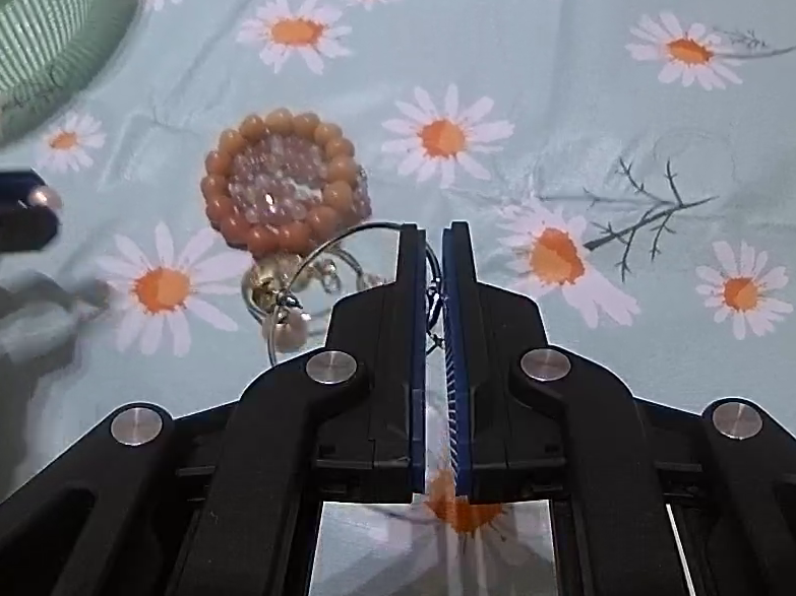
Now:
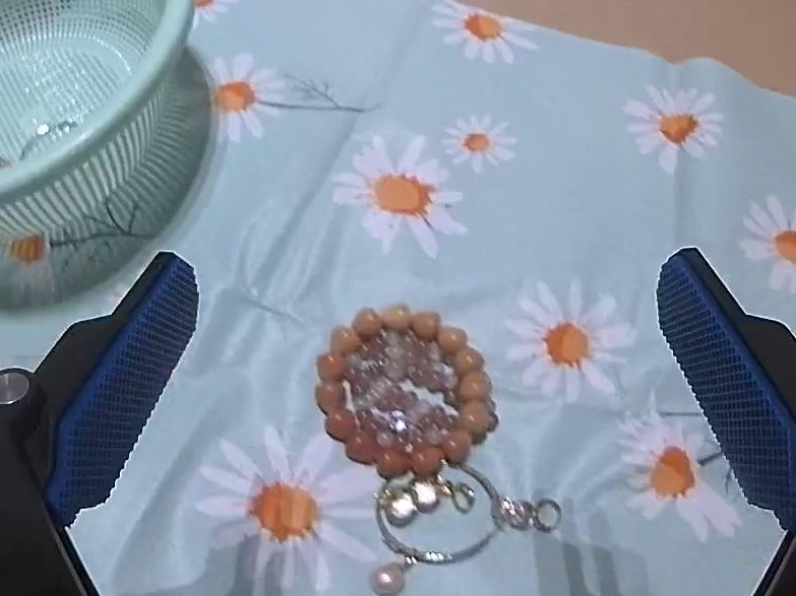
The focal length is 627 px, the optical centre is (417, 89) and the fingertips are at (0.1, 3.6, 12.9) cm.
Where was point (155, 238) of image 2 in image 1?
[84, 87]
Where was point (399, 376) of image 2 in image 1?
[277, 170]
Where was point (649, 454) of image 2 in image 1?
[527, 236]
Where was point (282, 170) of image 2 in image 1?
[194, 24]
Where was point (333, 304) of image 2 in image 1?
[227, 117]
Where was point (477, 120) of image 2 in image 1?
out of view
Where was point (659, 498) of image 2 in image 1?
[543, 283]
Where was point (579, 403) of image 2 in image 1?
[455, 190]
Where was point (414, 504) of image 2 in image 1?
[279, 280]
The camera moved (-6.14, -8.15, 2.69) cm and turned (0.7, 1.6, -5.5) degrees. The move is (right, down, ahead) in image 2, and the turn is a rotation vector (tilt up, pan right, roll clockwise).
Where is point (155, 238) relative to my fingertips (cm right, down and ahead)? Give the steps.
Same point in image 1: (84, 87)
Lens distortion: too large to triangulate
Depth by eye ≈ 26.0 cm
Right of the camera ≈ -11.9 cm
Down from the camera ≈ 6.7 cm
Offset = (right, down, depth) − fingertips = (-11.9, 6.7, 26.0) − (0.1, 3.6, 12.9) = (-12.0, 3.1, 13.1) cm
Between the fingers? no
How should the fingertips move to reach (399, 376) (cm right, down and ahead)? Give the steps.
Same point in image 1: (277, 170)
Lens distortion: too large to triangulate
Depth by eye ≈ 22.5 cm
Right of the camera ≈ -0.7 cm
Down from the camera ≈ 11.1 cm
Offset = (right, down, depth) − fingertips = (-0.7, 11.1, 22.5) − (0.1, 3.6, 12.9) = (-0.8, 7.5, 9.6) cm
Between the fingers? no
